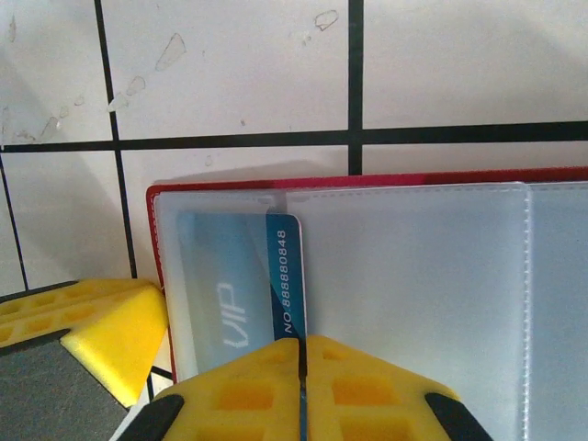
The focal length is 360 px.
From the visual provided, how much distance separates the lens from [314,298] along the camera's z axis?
10.1 cm

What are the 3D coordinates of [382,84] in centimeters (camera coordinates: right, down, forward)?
(2.2, -3.5, 9.0)

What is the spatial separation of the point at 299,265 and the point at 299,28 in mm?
64

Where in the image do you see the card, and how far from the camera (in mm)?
(284, 275), 103 mm

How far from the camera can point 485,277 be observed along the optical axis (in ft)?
0.256

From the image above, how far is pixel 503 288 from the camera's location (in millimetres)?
77

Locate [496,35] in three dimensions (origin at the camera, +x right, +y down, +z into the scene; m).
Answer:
(0.043, -0.040, 0.077)

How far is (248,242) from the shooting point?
108 millimetres

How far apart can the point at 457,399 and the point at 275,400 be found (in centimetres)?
3.1

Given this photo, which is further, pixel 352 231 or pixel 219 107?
pixel 219 107

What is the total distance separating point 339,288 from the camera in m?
0.097

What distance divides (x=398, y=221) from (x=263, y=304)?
4.8cm

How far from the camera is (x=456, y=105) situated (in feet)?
0.273

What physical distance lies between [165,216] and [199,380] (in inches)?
2.89

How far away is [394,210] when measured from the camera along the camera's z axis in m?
0.086

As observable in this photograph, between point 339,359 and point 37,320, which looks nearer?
point 339,359

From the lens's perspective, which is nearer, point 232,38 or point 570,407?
point 570,407

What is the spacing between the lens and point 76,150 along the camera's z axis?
0.158m
